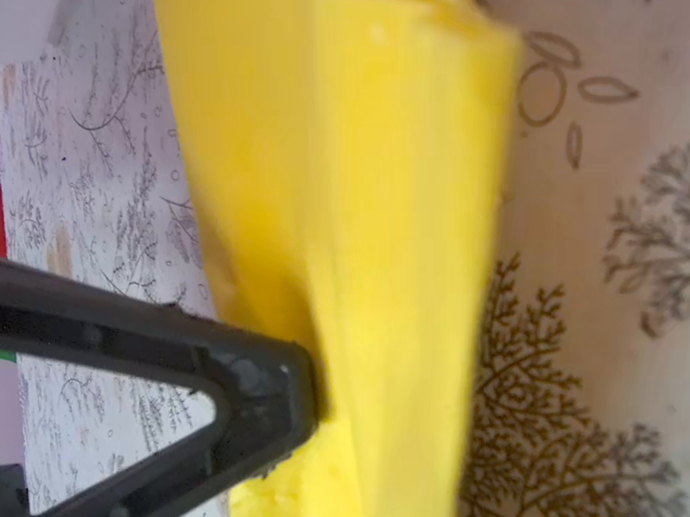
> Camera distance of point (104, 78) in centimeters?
25.2 cm.
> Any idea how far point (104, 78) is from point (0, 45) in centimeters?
8.0 cm.
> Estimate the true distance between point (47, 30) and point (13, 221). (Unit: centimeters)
23.5 cm.
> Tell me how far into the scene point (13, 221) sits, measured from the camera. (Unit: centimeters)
49.5 cm.
